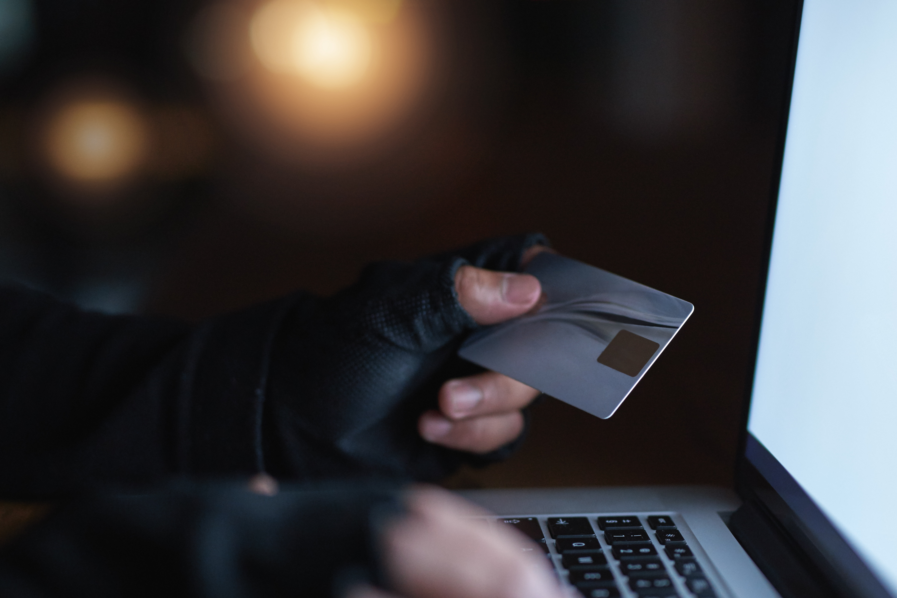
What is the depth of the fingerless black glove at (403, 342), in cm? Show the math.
Opposite edges: (268, 472), (544, 238)
Actual span ≈ 14.5 cm
Span in the image = √((544 − 268)² + (472 − 238)²) = 362 px
Focal length ≈ 1910 px
Depth = focal length × actual span ÷ span in the image = 1910 × 14.5 ÷ 362 = 76.5 cm
